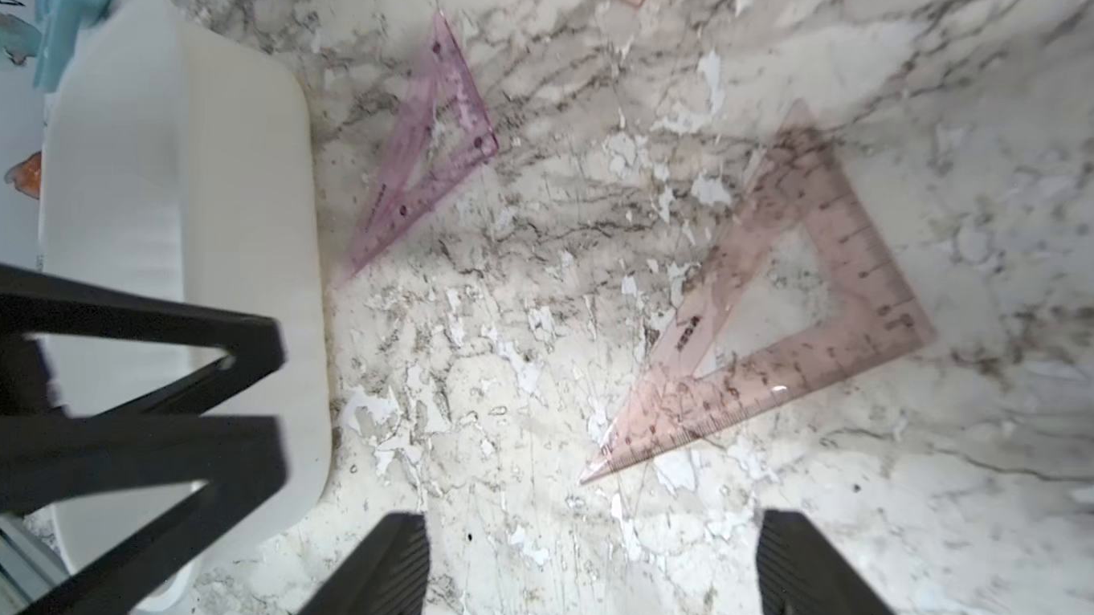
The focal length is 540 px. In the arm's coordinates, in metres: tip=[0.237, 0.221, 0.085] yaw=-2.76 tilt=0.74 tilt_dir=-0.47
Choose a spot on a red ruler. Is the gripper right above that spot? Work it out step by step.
Red ruler: pixel (679, 408)
Going straight down, the gripper lands at: (720, 439)
Offset right in the image ≈ -0.013 m
Offset up in the image ≈ 0.007 m
Image right, in the arm's axes = (cos(yaw), sin(yaw)) = (cos(-2.76), sin(-2.76)) = (-0.928, -0.372)
Image up, in the arm's axes = (-sin(yaw), cos(yaw)) = (0.372, -0.928)
Move = offset right × image right + offset up × image up = -0.013 × (-0.928, -0.372) + 0.007 × (0.372, -0.928) = (0.015, -0.002) m
Target = tip + move = (0.237, 0.221) + (0.015, -0.002) = (0.252, 0.219) m
Length of the move = √(0.015² + (-0.002)²) = 0.015 m
Lined up (within 0.02 m)? 0.015 < 0.02, so yes
